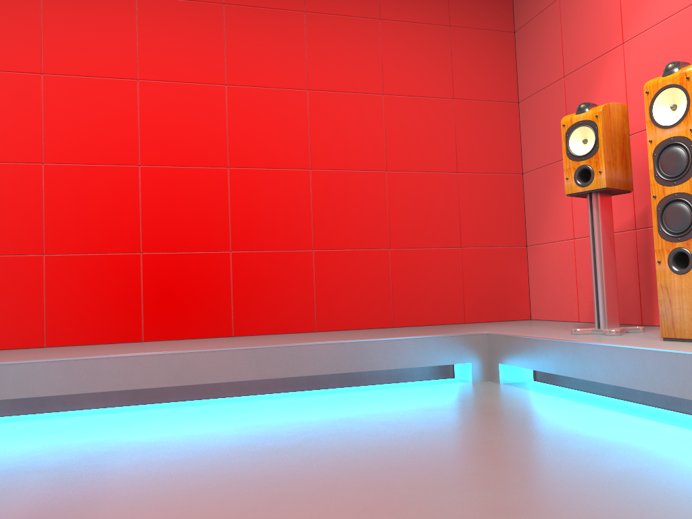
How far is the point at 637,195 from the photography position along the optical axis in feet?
10.2

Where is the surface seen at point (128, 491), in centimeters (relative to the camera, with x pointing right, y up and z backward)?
(-55, -58, -150)

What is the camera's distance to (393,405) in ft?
8.27

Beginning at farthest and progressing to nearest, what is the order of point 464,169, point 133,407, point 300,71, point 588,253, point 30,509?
point 464,169
point 300,71
point 588,253
point 133,407
point 30,509

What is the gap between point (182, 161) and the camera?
11.4ft

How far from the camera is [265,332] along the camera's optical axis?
11.7 feet

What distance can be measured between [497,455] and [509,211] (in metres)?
2.63

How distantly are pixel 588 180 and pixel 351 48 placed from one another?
1.81 meters

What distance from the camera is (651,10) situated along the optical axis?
301 centimetres

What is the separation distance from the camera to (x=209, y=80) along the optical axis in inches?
140

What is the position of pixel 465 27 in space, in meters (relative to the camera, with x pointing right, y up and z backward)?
(0.82, 1.58, -4.08)

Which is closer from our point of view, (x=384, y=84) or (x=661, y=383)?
(x=661, y=383)

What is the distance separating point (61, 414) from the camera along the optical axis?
260 centimetres

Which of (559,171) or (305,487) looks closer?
(305,487)

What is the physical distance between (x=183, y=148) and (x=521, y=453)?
2.59 metres

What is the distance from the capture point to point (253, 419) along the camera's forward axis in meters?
2.34

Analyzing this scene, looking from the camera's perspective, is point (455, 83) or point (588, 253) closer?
point (588, 253)

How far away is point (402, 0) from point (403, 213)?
1.42 m

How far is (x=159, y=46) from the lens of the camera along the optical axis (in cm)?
349

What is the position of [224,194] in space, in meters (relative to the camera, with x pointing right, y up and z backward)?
(-0.72, 0.38, -3.54)

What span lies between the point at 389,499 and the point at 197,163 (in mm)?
2593

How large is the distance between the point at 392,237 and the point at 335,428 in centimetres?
188

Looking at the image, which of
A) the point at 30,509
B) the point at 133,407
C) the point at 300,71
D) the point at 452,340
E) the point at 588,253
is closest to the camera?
the point at 30,509
